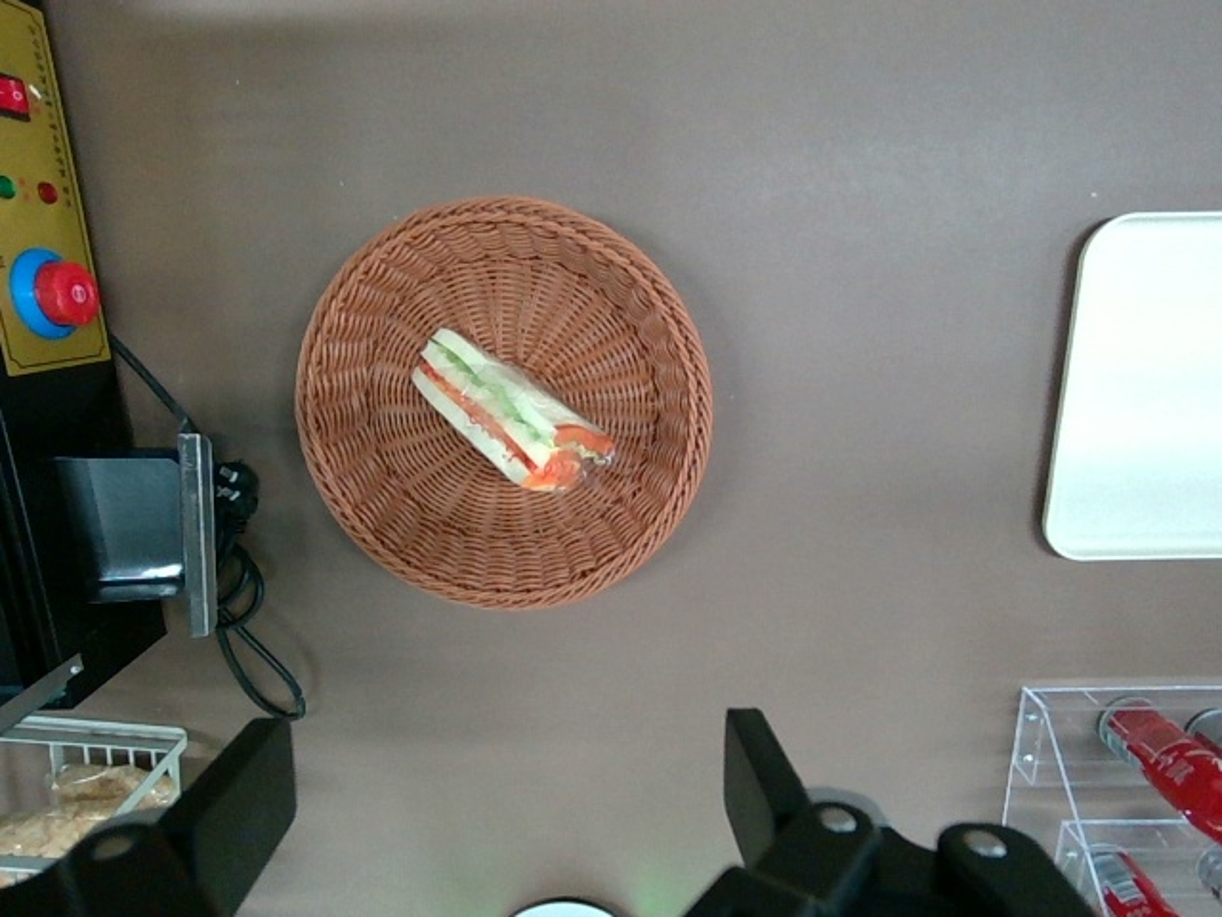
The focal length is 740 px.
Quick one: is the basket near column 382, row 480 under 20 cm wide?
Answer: No
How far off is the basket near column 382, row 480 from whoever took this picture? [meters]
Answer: The depth is 0.569 m.
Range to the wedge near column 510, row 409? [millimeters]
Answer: Roughly 474 mm.
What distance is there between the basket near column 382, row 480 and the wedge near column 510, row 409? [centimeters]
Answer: That's roughly 15.4 cm.
